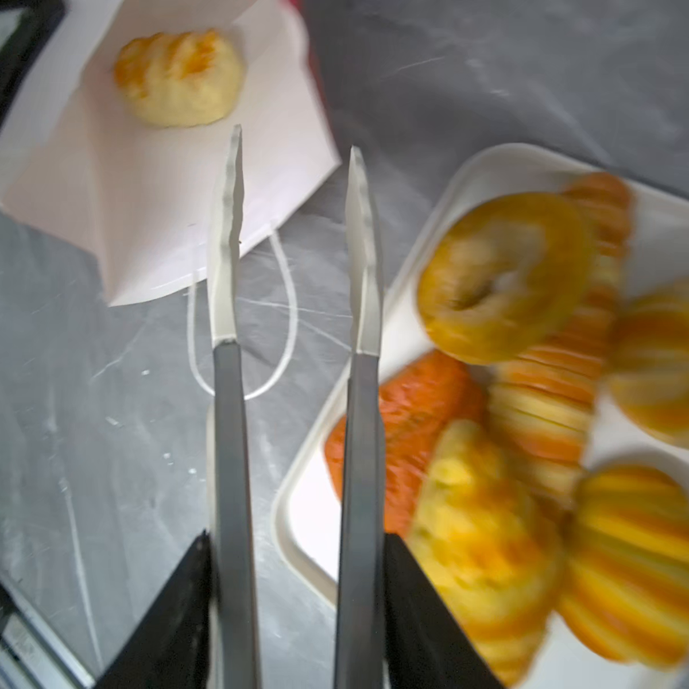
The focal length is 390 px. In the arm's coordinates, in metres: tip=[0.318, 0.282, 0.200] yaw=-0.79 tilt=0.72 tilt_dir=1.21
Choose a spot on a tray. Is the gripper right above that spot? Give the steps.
Tray: pixel (685, 240)
Going straight down, the gripper lands at: (291, 553)
Offset right in the image ≈ 0.178 m
Offset up in the image ≈ 0.122 m
Image right, in the arm's axes = (cos(yaw), sin(yaw)) = (cos(-0.79), sin(-0.79)) = (0.704, -0.710)
Image up, in the arm's axes = (-sin(yaw), cos(yaw)) = (0.710, 0.704)
Move = offset right · image right + offset up · image up = 0.178 · (0.704, -0.710) + 0.122 · (0.710, 0.704) = (0.212, -0.040) m
New position = tip + move = (0.318, 0.282) + (0.212, -0.040) = (0.530, 0.242) m
Length of the move = √(0.212² + (-0.040)²) = 0.216 m
Lined up (within 0.02 m)? 0.216 ≥ 0.02, so no
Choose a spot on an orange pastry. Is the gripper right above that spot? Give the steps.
Orange pastry: pixel (482, 539)
Going straight down, the gripper lands at: (291, 553)
Offset right in the image ≈ 0.052 m
Offset up in the image ≈ -0.022 m (measured parallel to the ground, though from here the point appears above the landing spot)
Image right, in the arm's axes = (cos(yaw), sin(yaw)) = (cos(-0.79), sin(-0.79)) = (0.704, -0.710)
Image up, in the arm's axes = (-sin(yaw), cos(yaw)) = (0.710, 0.704)
Move = offset right · image right + offset up · image up = 0.052 · (0.704, -0.710) + (-0.022) · (0.710, 0.704) = (0.021, -0.052) m
New position = tip + move = (0.318, 0.282) + (0.021, -0.052) = (0.339, 0.230) m
Length of the move = √(0.021² + (-0.052)²) = 0.056 m
Lined up (within 0.02 m)? 0.056 ≥ 0.02, so no
